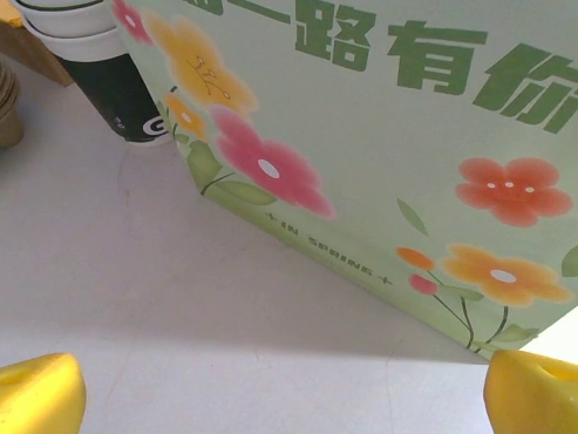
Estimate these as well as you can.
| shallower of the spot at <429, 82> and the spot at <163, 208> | spot at <429, 82> |
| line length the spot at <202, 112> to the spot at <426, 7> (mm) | 129 |
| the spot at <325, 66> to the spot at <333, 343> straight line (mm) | 170 |
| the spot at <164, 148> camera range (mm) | 338 |
